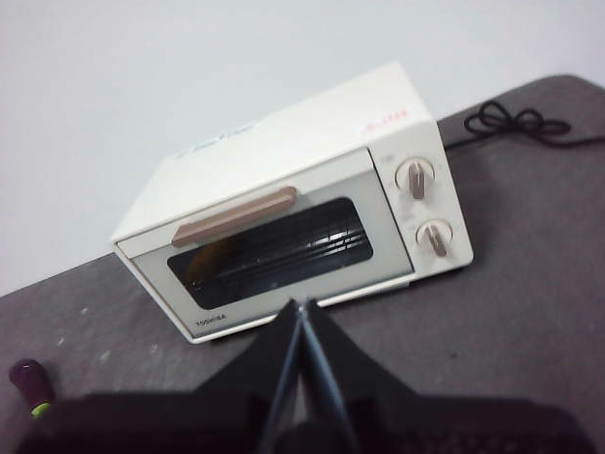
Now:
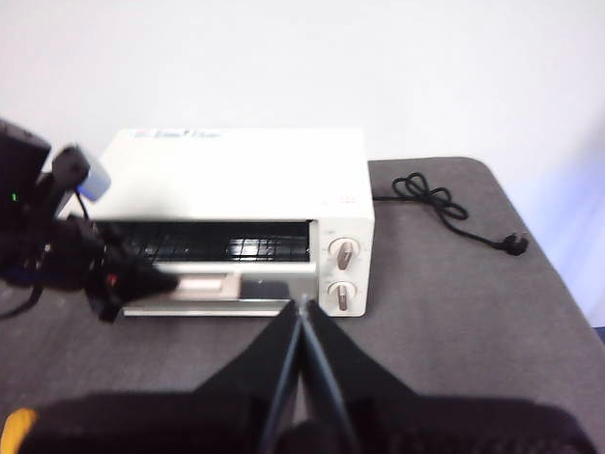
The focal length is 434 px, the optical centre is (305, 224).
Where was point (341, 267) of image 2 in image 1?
[418, 197]
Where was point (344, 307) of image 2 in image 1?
[443, 253]
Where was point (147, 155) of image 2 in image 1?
[186, 166]
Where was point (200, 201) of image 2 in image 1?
[238, 179]
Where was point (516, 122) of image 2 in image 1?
[589, 14]
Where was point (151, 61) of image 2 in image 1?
[184, 101]
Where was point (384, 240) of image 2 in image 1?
[475, 185]
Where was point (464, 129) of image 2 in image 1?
[530, 46]
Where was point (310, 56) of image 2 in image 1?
[330, 33]
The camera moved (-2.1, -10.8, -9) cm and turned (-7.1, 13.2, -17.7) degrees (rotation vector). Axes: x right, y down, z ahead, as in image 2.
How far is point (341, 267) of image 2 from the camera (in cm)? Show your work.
Same point in image 1: (418, 197)
Lens distortion: small
Without the rotation = (418, 197) rotated by (7.1, -13.2, 17.7) degrees = (329, 165)
Parallax in y = 165 - 267 = -102 px
Pixels from centre = 165 - 224 = -59 px
Depth = (focal length · move down - pixels from centre · move ahead) / parallax = (434 · (-10.8) - (-59) · (-9)) / (-102) = (-4687.2 - 531) / (-102) = -5218.2 / (-102) = 51.2 cm
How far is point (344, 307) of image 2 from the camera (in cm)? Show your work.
Same point in image 1: (443, 253)
Lens distortion: small
Without the rotation = (443, 253) rotated by (7.1, -13.2, 17.7) degrees = (333, 223)
Parallax in y = 223 - 307 = -84 px
Pixels from centre = 223 - 224 = -1 px
Depth = (focal length · move down - pixels from centre · move ahead) / parallax = (434 · (-10.8) - (-1) · (-9)) / (-84) = (-4687.2 - 9) / (-84) = -4696.2 / (-84) = 55.9 cm
